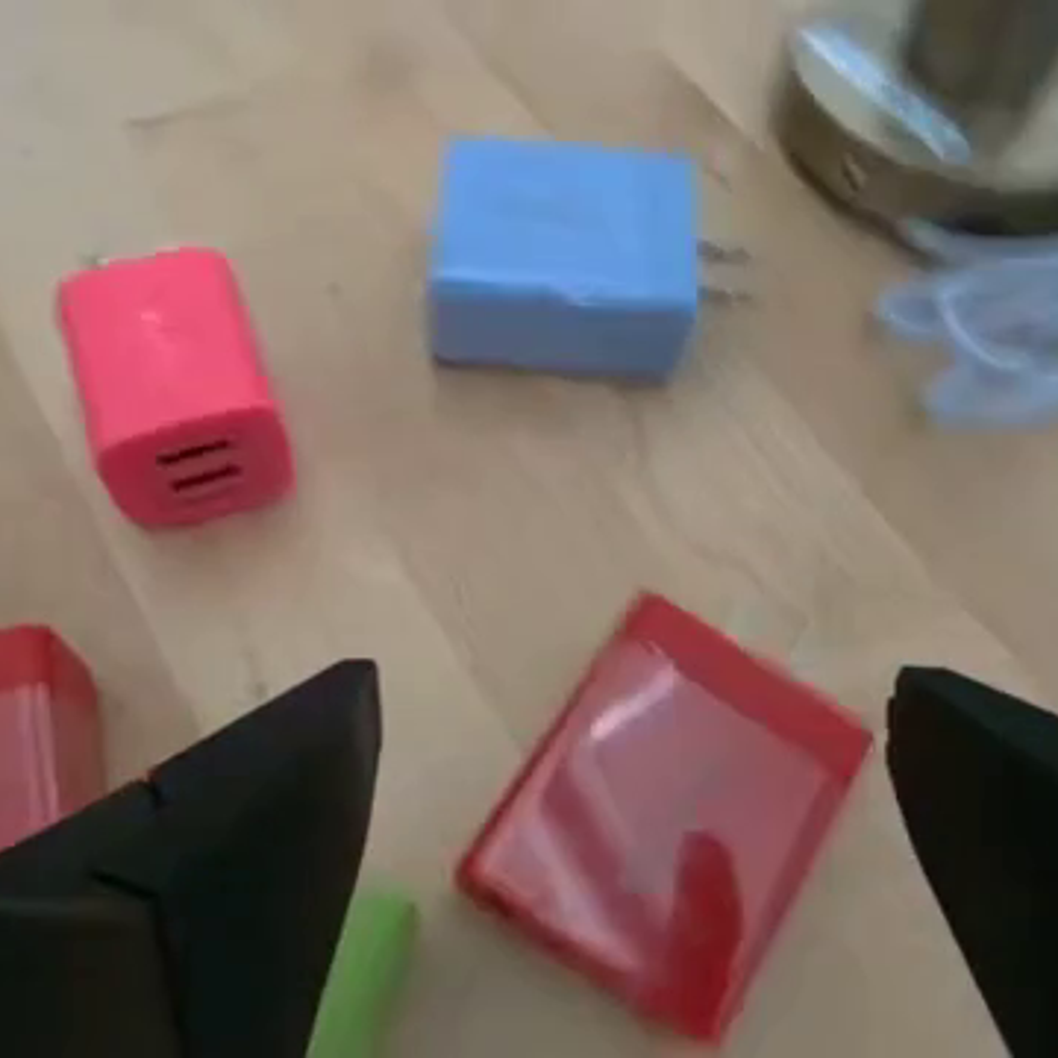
Q: Hey, can you tell me if the red block near (639, 856) is wider than 2 centimetres? Return a boolean.
A: True
Q: width of the red plug adapter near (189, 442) less than 5 centimetres? Return a boolean.
A: True
Q: Where the red block near (639, 856) is the reference, is the green block near (377, 927) right or left of it in the photo?
A: Left
Q: Which horizontal direction does the red plug adapter take toward the red block near (639, 856) in this image, right or left?
A: Right
Q: The red plug adapter remains still. In the picture, must the red block near (639, 856) travel down or up to get to it?
A: Up
Q: For reaching the red plug adapter, does the green block near (377, 927) go up or down in the picture?
A: Up
